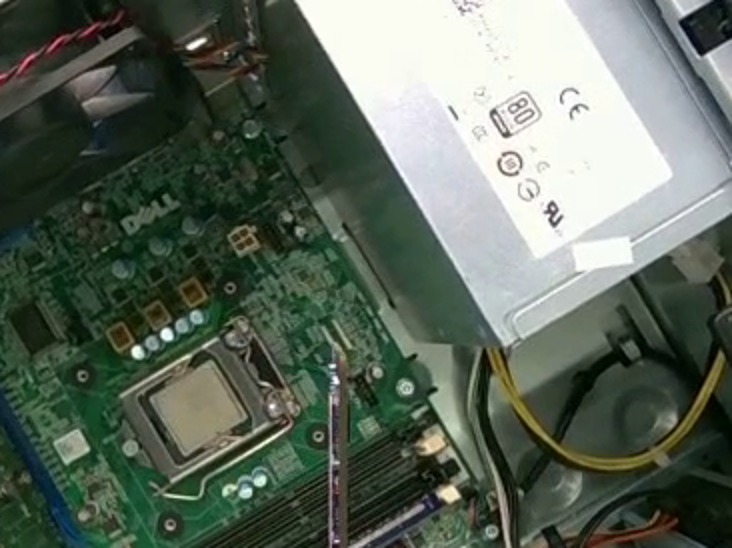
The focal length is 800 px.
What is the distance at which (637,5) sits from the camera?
21.8 centimetres

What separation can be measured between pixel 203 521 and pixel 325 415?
2.74 inches

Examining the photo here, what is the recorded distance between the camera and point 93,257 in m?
0.338

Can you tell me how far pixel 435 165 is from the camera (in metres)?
0.211

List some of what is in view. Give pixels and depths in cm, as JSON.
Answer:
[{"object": "processor socket", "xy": [199, 411], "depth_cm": 33.2}]

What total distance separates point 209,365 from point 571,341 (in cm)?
16.2

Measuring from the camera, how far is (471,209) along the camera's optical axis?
21.1cm

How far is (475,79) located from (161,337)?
0.185 meters

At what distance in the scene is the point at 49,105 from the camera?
8.63 inches

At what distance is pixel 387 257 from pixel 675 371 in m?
0.149

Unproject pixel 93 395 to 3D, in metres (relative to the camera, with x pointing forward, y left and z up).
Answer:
(0.334, 0.118, -0.052)

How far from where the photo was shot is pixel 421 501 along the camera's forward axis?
0.327 m

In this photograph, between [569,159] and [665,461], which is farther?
[665,461]

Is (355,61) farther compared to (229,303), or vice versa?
(229,303)

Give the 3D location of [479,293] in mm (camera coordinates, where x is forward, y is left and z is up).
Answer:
(209, -29, -5)

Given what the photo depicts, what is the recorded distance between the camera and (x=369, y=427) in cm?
34.4

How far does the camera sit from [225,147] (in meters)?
0.348
